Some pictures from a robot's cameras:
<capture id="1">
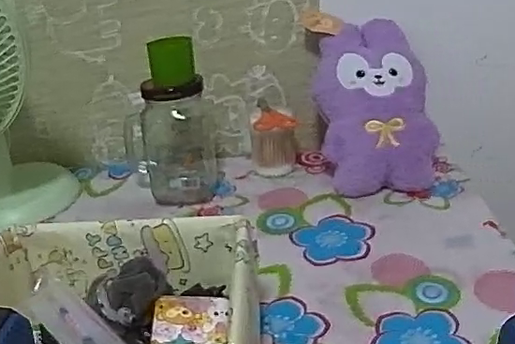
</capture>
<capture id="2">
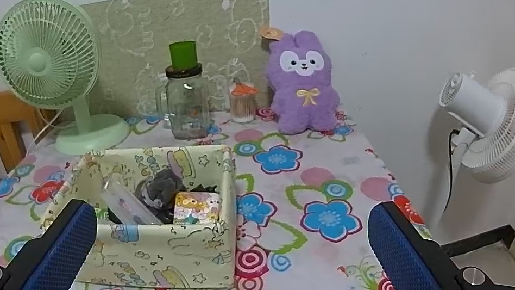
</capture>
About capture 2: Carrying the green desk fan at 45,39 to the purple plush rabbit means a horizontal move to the right in the frame.
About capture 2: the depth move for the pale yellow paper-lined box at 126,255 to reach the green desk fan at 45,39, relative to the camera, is farther
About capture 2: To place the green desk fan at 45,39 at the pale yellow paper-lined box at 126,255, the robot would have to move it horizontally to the right in the image.
